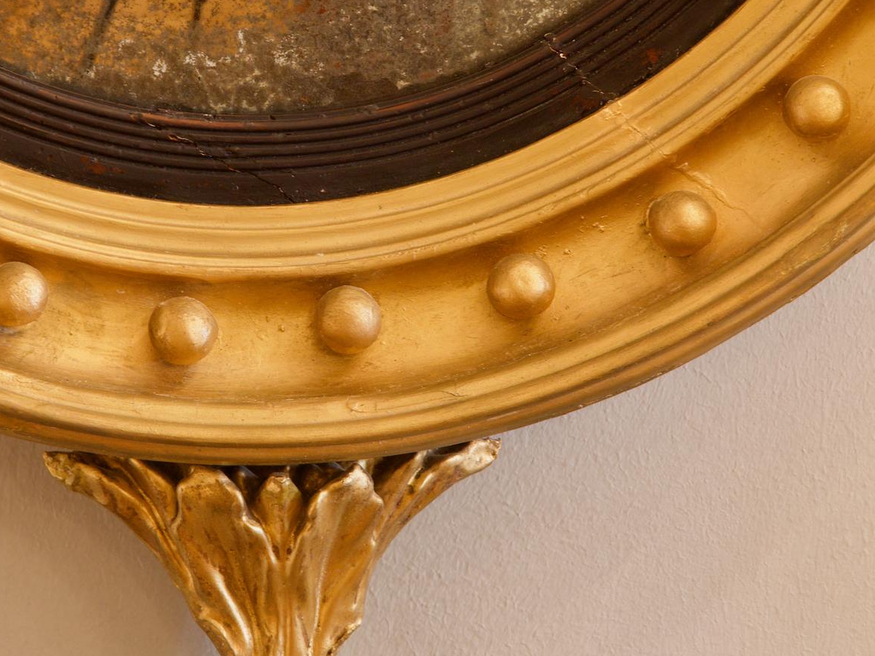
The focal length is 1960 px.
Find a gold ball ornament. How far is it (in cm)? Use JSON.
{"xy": [682, 223], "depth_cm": 68.1}
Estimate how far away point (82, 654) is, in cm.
73.7
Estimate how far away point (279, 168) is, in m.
0.690
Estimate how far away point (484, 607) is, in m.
0.763
